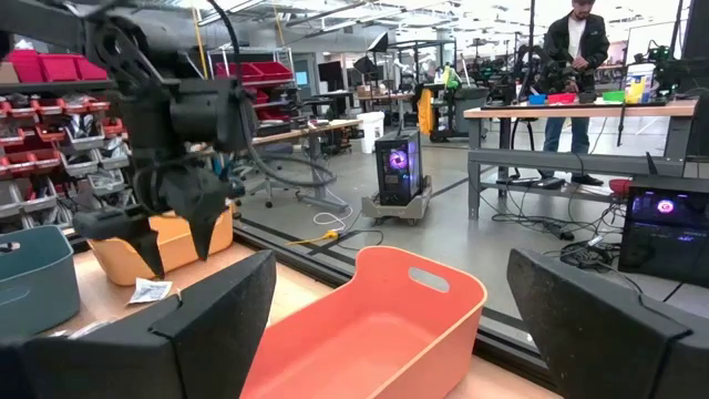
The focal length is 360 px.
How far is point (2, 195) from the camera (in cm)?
161.1
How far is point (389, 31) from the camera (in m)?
4.873
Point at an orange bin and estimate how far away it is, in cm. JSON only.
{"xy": [378, 343], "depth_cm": 34.8}
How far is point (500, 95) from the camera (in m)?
2.573
